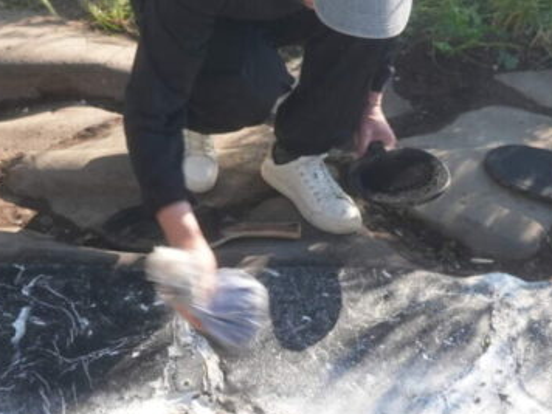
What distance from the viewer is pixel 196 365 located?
251 cm

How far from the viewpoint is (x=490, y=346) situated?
269 cm

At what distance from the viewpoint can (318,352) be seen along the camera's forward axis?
103 inches

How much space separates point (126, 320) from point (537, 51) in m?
1.94

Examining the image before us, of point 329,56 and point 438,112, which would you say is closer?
point 329,56

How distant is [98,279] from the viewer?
2.70 meters

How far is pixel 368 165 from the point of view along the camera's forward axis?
10.2 ft

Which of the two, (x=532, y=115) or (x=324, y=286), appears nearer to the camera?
(x=324, y=286)

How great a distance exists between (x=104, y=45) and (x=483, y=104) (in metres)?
1.21

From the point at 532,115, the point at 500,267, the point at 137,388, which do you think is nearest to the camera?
the point at 137,388

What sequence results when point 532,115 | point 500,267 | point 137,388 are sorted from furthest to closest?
1. point 532,115
2. point 500,267
3. point 137,388

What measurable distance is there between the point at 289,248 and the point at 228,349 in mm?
457

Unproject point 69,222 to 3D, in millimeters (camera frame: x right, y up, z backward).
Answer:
(-559, -42, -3033)

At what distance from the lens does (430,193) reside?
307 cm

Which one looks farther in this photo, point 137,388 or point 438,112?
point 438,112

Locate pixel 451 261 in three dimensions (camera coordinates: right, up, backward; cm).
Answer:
(46, -14, -304)

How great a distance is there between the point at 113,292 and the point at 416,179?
0.92 m

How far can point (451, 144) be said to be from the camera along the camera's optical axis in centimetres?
339

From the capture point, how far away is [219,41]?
105 inches

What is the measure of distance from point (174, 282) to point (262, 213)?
3.22 ft

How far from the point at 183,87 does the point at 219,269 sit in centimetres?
44

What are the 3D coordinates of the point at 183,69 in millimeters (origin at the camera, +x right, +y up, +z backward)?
(-191, 285, -2333)

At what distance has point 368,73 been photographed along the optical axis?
2767mm
